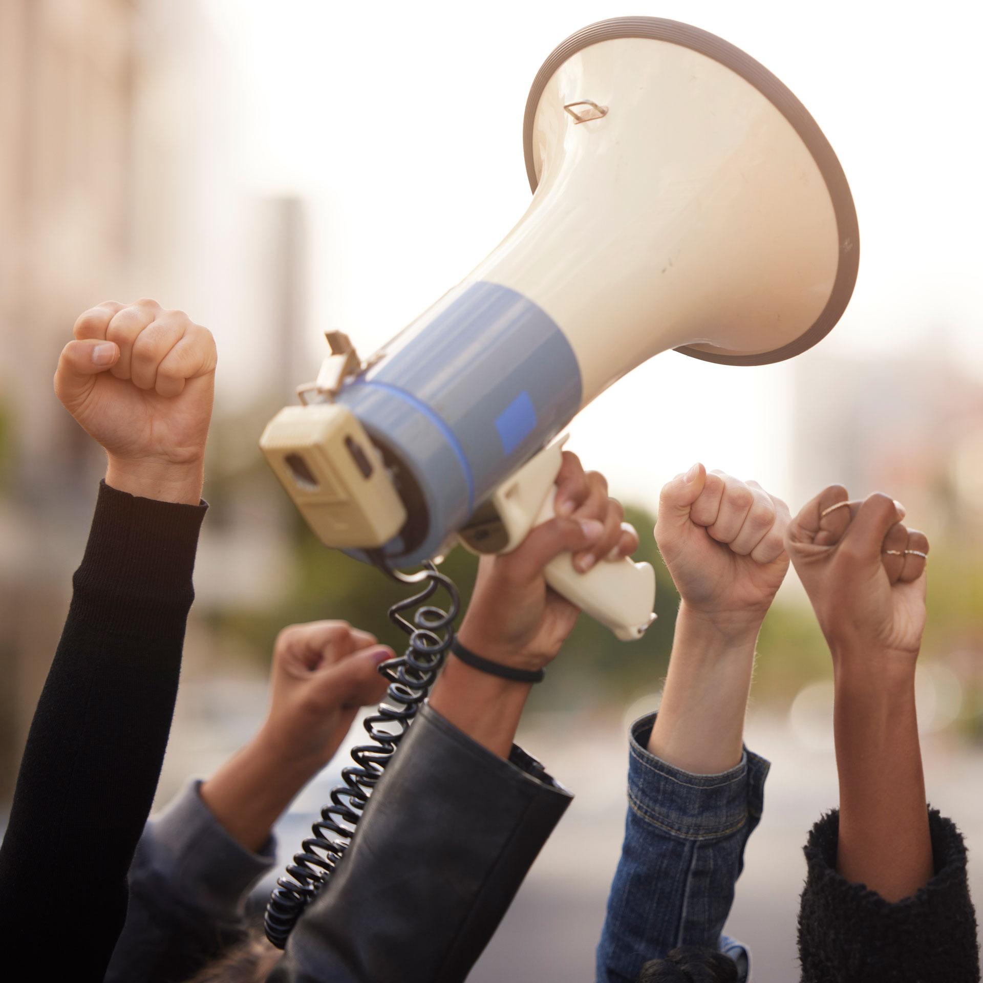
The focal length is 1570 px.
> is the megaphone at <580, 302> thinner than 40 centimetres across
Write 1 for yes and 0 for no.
1
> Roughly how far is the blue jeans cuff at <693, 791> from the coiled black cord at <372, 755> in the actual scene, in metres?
0.236 metres
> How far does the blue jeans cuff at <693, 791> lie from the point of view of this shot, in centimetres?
112.4 centimetres
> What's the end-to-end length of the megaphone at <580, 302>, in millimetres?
412 millimetres
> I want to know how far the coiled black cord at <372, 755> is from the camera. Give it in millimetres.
1061 millimetres
